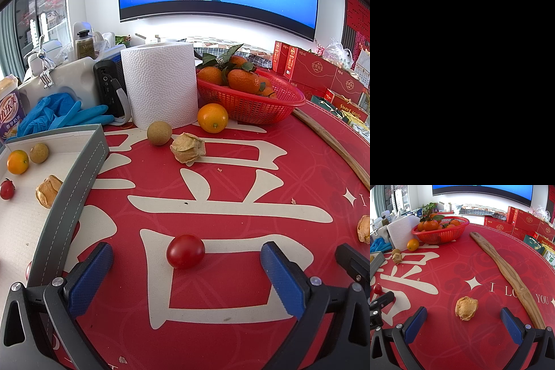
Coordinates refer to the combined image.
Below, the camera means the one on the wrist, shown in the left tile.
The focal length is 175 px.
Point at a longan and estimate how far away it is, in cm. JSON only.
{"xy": [159, 133], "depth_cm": 16.1}
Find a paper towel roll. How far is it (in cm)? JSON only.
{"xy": [160, 85], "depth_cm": 14.8}
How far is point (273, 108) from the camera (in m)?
0.16
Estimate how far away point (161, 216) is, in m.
0.13
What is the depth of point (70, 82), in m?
0.16
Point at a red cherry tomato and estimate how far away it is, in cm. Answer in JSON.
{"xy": [185, 251], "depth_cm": 9.5}
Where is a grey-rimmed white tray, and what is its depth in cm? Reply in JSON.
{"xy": [77, 199], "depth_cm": 12.1}
